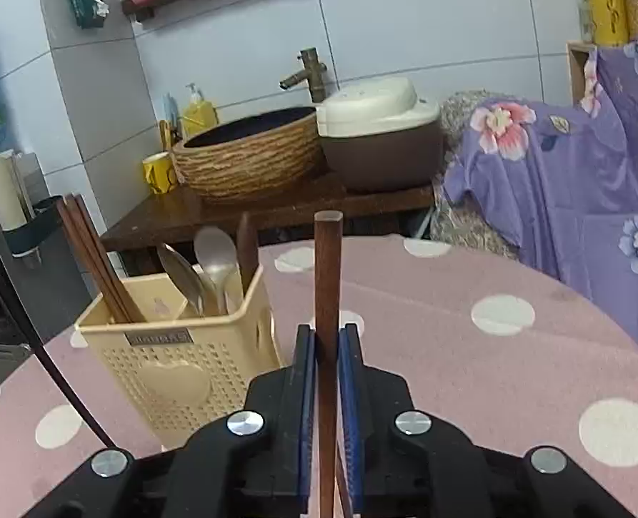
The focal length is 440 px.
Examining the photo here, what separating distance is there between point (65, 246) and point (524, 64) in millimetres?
1386

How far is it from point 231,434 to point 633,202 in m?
0.944

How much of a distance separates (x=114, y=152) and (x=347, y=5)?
75.6 cm

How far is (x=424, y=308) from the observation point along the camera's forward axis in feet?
1.583

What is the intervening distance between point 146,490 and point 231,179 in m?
0.870

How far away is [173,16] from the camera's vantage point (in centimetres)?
112.3

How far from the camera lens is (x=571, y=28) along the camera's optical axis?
97.9cm

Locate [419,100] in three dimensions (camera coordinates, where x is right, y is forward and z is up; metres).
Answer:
(0.196, 0.806, 0.308)

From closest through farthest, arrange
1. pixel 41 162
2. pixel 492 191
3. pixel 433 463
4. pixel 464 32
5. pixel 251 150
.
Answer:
pixel 433 463 → pixel 492 191 → pixel 251 150 → pixel 41 162 → pixel 464 32

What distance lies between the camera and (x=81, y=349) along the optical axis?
553 millimetres

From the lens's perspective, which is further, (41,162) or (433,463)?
(41,162)

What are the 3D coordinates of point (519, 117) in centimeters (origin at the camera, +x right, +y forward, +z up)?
(36.9, 71.8, 25.6)

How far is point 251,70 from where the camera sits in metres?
1.183

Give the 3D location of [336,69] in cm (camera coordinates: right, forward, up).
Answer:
(4.9, 115.2, 53.1)

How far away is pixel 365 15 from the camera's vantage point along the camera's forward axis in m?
1.066

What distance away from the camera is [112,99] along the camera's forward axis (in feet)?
3.517

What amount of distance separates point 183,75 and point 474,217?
37.49 inches

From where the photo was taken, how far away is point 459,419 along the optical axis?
0.335 meters

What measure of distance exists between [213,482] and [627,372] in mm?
390

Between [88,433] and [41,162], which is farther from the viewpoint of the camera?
[41,162]

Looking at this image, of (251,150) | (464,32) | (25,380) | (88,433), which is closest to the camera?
(88,433)

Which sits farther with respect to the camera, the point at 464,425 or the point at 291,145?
the point at 291,145

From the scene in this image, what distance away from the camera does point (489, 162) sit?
740 millimetres
